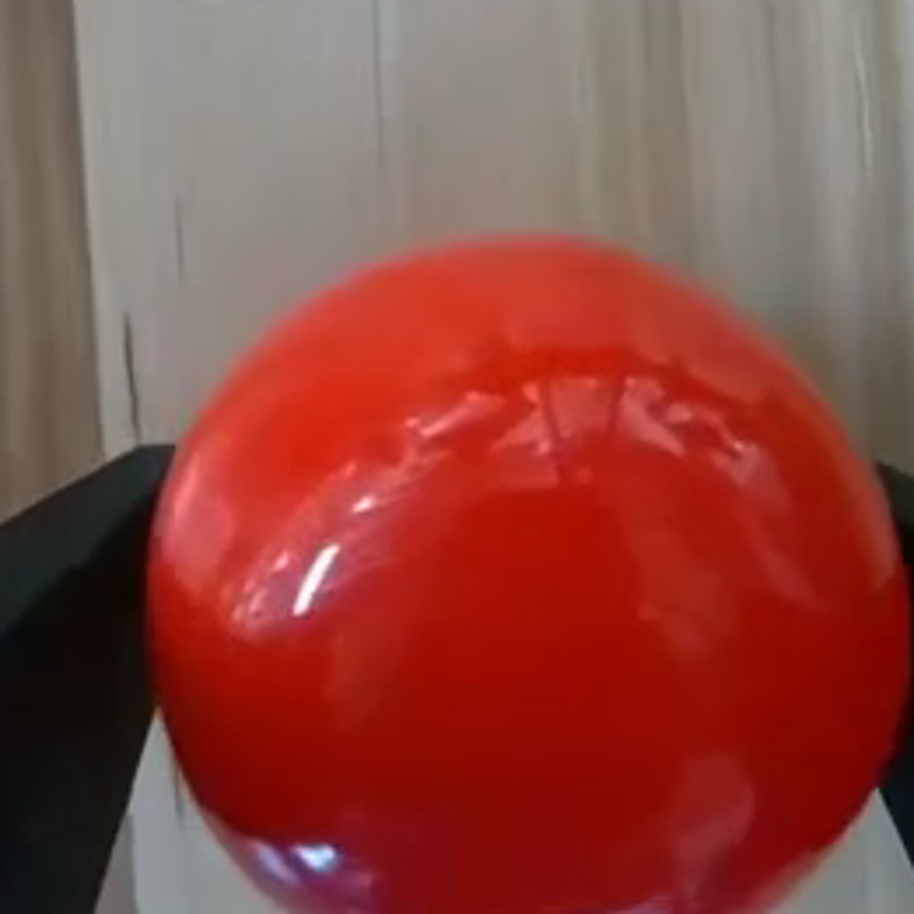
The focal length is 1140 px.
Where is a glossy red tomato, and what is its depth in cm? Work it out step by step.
Position in the image: (534, 632)
Edge pixels: (151, 588), (900, 576)
Apparent size = sqrt((900 - 151)**2 + (588 - 576)**2) = 749 px
True size ~ 5.0 cm
Distance = focal length * true size / apparent size = 1140 * 5.0 / 749 = 7.6 cm
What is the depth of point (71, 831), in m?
0.079
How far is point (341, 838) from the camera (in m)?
0.071
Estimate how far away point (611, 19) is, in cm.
10.2
